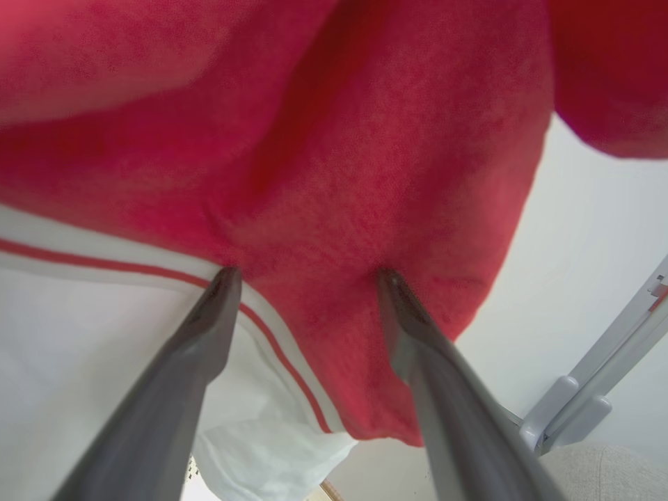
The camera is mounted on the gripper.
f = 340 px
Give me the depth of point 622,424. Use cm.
71.8 cm

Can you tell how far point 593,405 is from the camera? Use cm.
72.8 cm

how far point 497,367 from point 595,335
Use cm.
20.5 cm

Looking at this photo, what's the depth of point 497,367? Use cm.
82.8 cm

